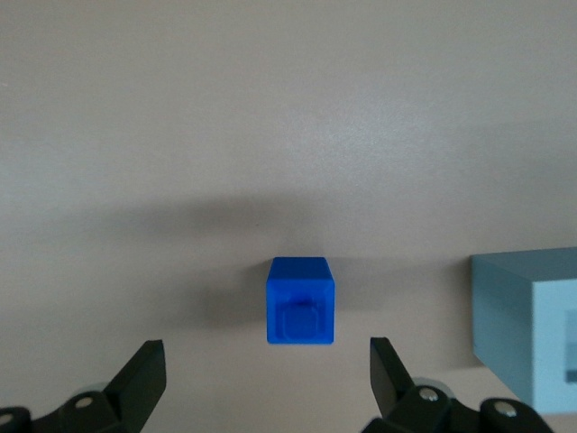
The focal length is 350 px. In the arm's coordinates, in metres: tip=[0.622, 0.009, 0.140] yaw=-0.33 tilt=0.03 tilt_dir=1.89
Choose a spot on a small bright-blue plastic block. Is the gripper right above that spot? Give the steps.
Small bright-blue plastic block: at (299, 283)
Where the gripper would land: (280, 283)
Gap right in the image ≈ 0.013 m
Gap up in the image ≈ 0.000 m
Image right, in the arm's axes = (cos(yaw), sin(yaw)) = (cos(-0.33), sin(-0.33)) = (0.946, -0.324)
Image up, in the arm's axes = (-sin(yaw), cos(yaw)) = (0.324, 0.946)
Move = gap right × image right + gap up × image up = 0.013 × (0.946, -0.324) + 0.000 × (0.324, 0.946) = (0.012, -0.004) m
New position = tip + move = (0.622, 0.009) + (0.012, -0.004) = (0.634, 0.005) m
Length of the move = √(0.012² + (-0.004)²) = 0.013 m
Lined up (within 0.02 m)? 0.013 < 0.02, so yes
